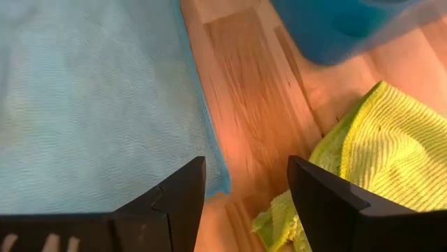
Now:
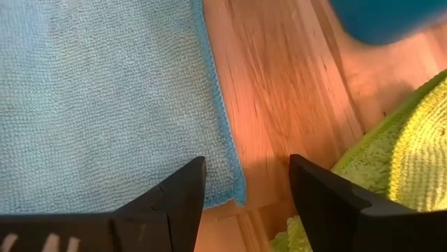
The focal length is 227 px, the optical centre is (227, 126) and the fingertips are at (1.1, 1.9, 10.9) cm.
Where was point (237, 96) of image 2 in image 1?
[221, 110]
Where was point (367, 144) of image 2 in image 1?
[328, 142]
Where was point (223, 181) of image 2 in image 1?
[212, 178]
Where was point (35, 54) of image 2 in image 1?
[53, 84]
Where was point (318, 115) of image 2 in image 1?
[285, 122]
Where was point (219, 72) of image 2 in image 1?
[205, 92]
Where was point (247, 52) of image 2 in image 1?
[227, 75]
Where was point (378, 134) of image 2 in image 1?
[333, 134]
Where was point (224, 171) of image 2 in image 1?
[213, 169]
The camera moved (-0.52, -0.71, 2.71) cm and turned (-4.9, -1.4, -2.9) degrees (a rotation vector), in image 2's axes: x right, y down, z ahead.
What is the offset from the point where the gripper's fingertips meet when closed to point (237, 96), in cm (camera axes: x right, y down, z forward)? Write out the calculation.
In image 1: (221, 110)
Lens distortion: small
Corrected for the turn = (221, 110) rotated by (4.9, 1.4, 2.9) degrees = (228, 90)
Disparity in x = 228 - 237 = -9 px, too small to triangulate
Depth: about 11.6 cm
Right of the camera = (x - centre x) * depth / focal length = (237 - 227) * 11.6 / 227 = 0.5 cm
Down from the camera = (y - centre y) * depth / focal length = (96 - 126) * 11.6 / 227 = -1.5 cm
From the fingertips = (right, down, depth) - fingertips = (0.5, -1.5, 11.6) - (1.1, 1.9, 10.9) = (-0.6, -3.4, 0.7) cm
Would closing now pinch that exact spot? no
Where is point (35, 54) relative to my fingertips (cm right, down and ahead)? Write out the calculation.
In image 1: (53, 84)
Lens distortion: small
Corrected for the turn = (53, 84) rotated by (4.9, 1.4, 2.9) degrees = (61, 56)
Disparity in x = 61 - 35 = 26 px
Pixels from centre = 61 - 227 = -166 px
Depth = (focal length * move right - pixels from centre * move ahead) / disparity = (227 * (-0.52) - (-166) * 2.71) / 26 = (-118.04 - (-449.86)) / 26 = 331.82 / 26 = 12.8 cm
Right of the camera: about -11.1 cm
Down from the camera: about -4.1 cm
From the fingertips = (right, down, depth) - fingertips = (-11.1, -4.1, 12.8) - (1.1, 1.9, 10.9) = (-12.2, -6.0, 1.9) cm
Would closing now pinch that exact spot? no
